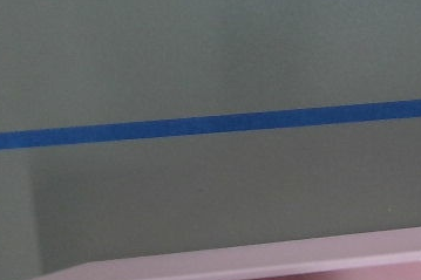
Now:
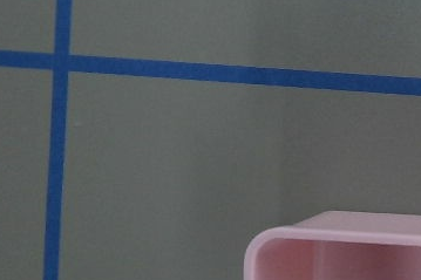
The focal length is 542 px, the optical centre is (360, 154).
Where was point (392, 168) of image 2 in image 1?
[142, 211]
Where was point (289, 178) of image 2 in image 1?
[45, 237]
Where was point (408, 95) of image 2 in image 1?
[146, 139]
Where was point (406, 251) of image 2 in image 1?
out of view
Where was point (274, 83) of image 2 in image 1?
[16, 147]
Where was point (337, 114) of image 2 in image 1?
[81, 167]
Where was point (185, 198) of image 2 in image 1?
out of view
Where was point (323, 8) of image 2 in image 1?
[51, 68]
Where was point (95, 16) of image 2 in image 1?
out of view
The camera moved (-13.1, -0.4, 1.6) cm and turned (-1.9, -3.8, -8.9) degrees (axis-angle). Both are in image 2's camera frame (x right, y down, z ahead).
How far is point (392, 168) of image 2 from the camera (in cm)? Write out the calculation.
Match in image 1: (142, 211)
Lens distortion: small
Without the rotation = (142, 211) rotated by (1.9, 3.8, 8.9) degrees = (178, 161)
Disparity in x = 178 - 392 = -214 px
Pixels from centre = 178 - 360 = -182 px
Depth = (focal length · move right - pixels from centre · move ahead) / disparity = (542 · (-13.1) - (-182) · 1.6) / (-214) = (-7100.2 - (-291.2)) / (-214) = -6809 / (-214) = 31.8 cm
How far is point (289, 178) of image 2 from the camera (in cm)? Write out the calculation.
Match in image 1: (45, 237)
Lens distortion: small
Without the rotation = (45, 237) rotated by (1.9, 3.8, 8.9) degrees = (85, 171)
Disparity in x = 85 - 289 = -204 px
Pixels from centre = 85 - 360 = -275 px
Depth = (focal length · move right - pixels from centre · move ahead) / disparity = (542 · (-13.1) - (-275) · 1.6) / (-204) = (-7100.2 - (-440)) / (-204) = -6660.2 / (-204) = 32.6 cm
